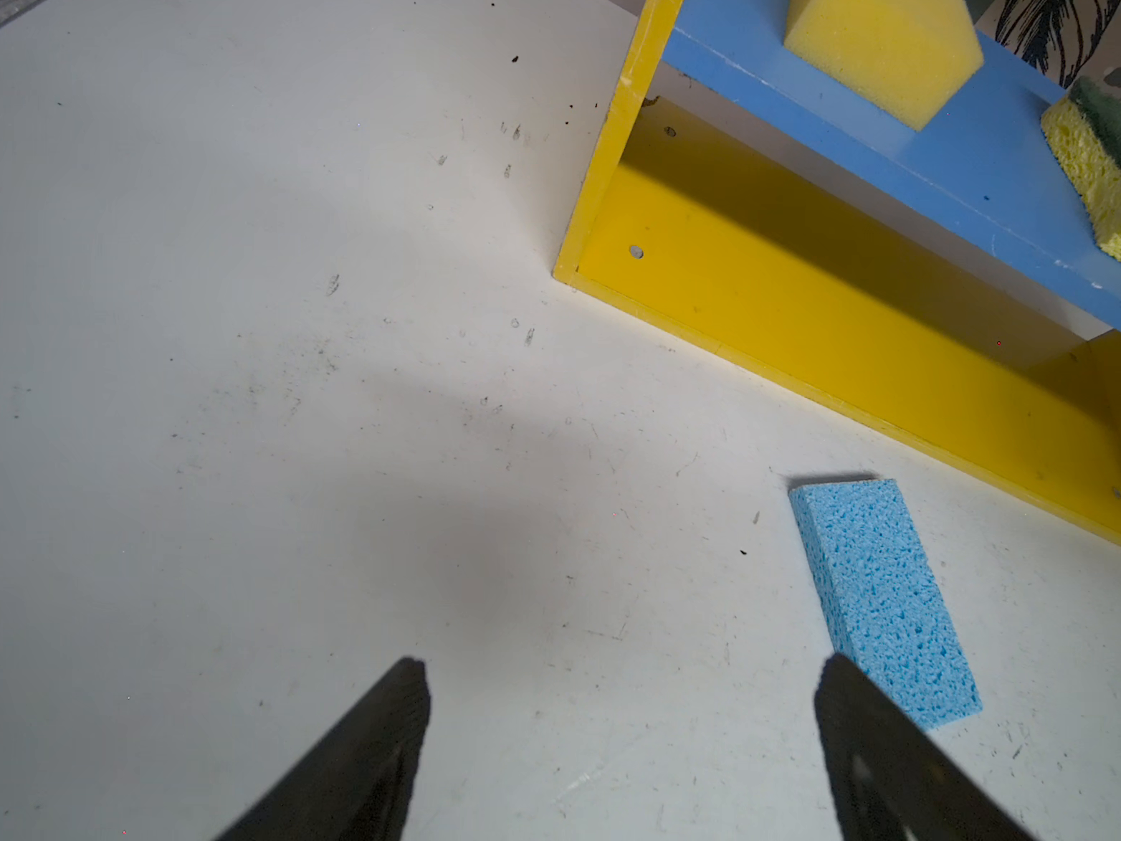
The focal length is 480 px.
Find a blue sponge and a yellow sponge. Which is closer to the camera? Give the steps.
Blue sponge: at (887, 615), depth ≈ 26.1 cm
Yellow sponge: at (887, 36), depth ≈ 18.7 cm
Comparison: 18.7 < 26.1
Closer: yellow sponge
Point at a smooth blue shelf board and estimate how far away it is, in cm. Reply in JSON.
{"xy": [973, 173], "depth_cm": 21.5}
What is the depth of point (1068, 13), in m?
0.44
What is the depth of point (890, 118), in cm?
20.6
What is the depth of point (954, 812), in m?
0.06
